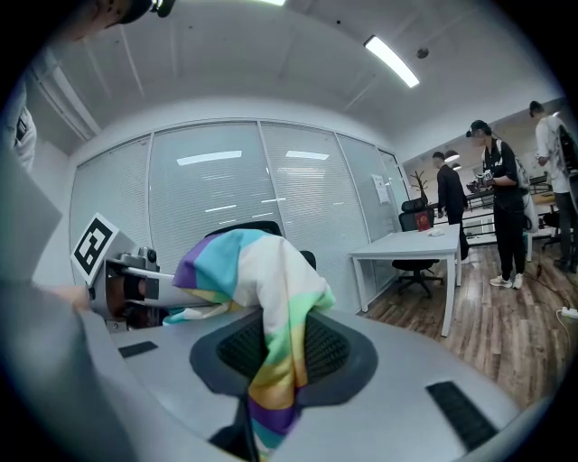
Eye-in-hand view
<question>please estimate depth for pixel 275,193
A rough figure will do. Tell me briefly.</question>
<answer>It's 1.2 metres away.</answer>
<question>Which is more close to camera, pixel 294,199 or pixel 247,204? Tell me briefly.</question>
<answer>Pixel 247,204 is in front.</answer>
<question>What's the camera's distance to pixel 292,145? A rough figure will do. Tell me briefly.</question>
<answer>Depth: 1.3 metres.</answer>
<question>How far is pixel 367,170 to pixel 292,145? A rough figure will do. Tell me briefly.</question>
<answer>1.2 metres or so.</answer>
<question>Please verify whether the lens is less than 3 metres from pixel 265,149. True or false?</question>
<answer>true</answer>
<question>If you stretched a string from pixel 265,149 straight to pixel 405,218, how long would it be? A rough figure will do. Tell me briefly.</question>
<answer>They're about 1.9 metres apart.</answer>
<question>Need depth of pixel 367,170 from the camera. A rough figure will do. Tell me briefly.</question>
<answer>Depth: 1.7 metres.</answer>
<question>What is the depth value of pixel 405,218? A rough figure will do. Tell me briefly.</question>
<answer>I'd estimate 1.5 metres.</answer>
